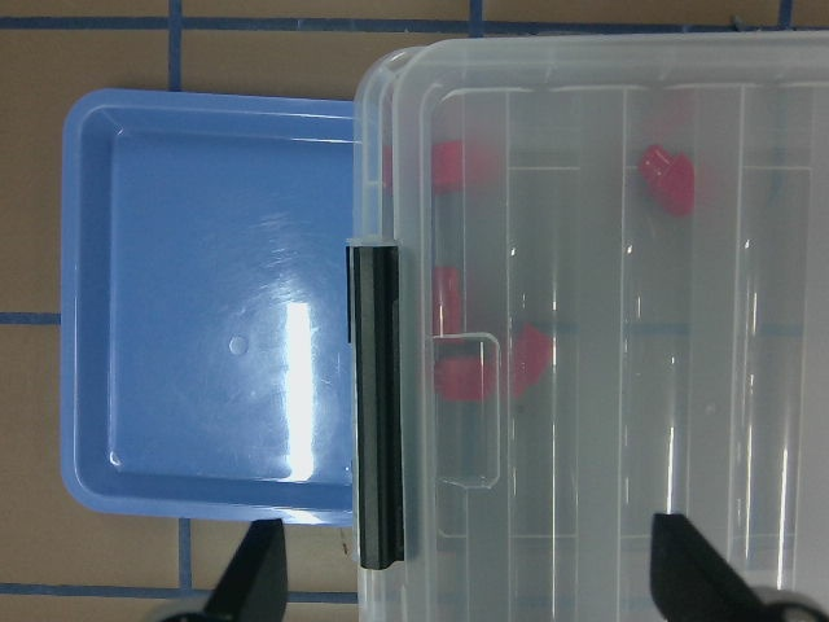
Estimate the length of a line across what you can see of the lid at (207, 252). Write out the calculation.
Real span ≈ 32.3 cm
Endpoints: (206, 516), (209, 95)
Span in pixels = √((209 − 206)² + (516 − 95)²) = 421 px
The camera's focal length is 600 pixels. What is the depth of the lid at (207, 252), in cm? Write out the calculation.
Distance = focal length × real span / span in pixels = 600 × 32.3 / 421 = 46.0 cm
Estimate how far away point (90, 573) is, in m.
0.507
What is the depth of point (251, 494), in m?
0.482
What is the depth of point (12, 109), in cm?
47.4
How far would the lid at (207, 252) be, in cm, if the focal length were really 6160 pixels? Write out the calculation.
Distance = focal length × real span / span in pixels = 6160 × 32.3 / 421 = 472.6 cm
